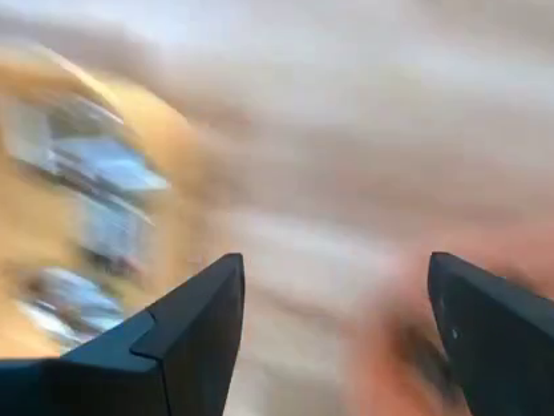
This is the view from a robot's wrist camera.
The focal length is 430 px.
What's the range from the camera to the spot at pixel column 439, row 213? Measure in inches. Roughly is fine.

Roughly 9 inches.

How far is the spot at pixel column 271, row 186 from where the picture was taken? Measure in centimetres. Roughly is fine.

Roughly 24 centimetres.

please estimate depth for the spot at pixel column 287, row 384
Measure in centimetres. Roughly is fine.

Roughly 26 centimetres.

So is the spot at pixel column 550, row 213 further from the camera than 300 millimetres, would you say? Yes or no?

No.

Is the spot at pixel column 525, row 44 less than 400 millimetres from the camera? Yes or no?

Yes.

